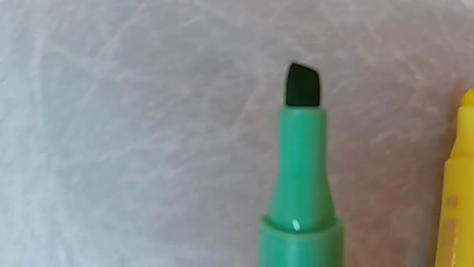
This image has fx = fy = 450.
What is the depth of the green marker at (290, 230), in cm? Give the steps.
Physical size ≈ 1.3 cm
Opposite edges: (258, 230), (342, 230)
Size in pixels = 342 − 258 = 84 px
Distance from the camera = focal length × physical size ÷ size in pixels = 450 × 1.3 ÷ 84 = 7.0 cm
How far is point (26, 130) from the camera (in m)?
0.16
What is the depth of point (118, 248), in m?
0.14
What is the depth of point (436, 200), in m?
0.15
